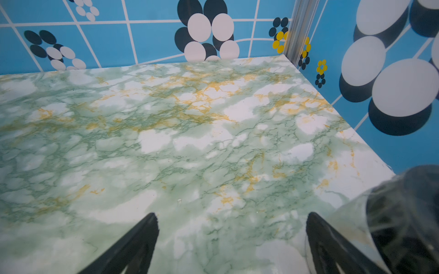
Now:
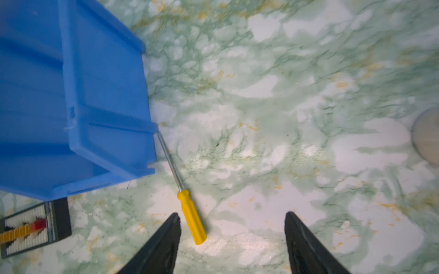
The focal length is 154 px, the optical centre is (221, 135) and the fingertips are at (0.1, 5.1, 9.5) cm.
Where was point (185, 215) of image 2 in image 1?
out of view
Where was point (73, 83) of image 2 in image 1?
out of view
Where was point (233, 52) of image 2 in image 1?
[111, 163]
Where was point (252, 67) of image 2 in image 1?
[129, 180]
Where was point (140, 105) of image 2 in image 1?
out of view
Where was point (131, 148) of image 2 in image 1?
out of view
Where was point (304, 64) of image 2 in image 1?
[189, 177]
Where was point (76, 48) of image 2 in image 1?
out of view
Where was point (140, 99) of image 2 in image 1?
out of view
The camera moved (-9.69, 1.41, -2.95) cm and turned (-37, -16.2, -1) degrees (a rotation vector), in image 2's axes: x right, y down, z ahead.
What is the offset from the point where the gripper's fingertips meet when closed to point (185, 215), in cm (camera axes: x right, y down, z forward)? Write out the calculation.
In image 1: out of view, so can't triangulate
Depth by eye ≈ 21.0 cm
Right of the camera ≈ -4.8 cm
Down from the camera ≈ 10.2 cm
From the fingertips = (right, down, depth) - fingertips = (-4.8, 10.2, 21.0) - (0.1, 5.1, 9.5) = (-4.9, 5.1, 11.5) cm
Is that point where the fingertips would close? no
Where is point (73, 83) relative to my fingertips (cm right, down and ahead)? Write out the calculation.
In image 1: out of view, so can't triangulate
Depth by eye ≈ 14.2 cm
Right of the camera ≈ -13.7 cm
Down from the camera ≈ -4.5 cm
From the fingertips = (right, down, depth) - fingertips = (-13.7, -4.5, 14.2) - (0.1, 5.1, 9.5) = (-13.8, -9.6, 4.7) cm
Is that point where the fingertips would close? no
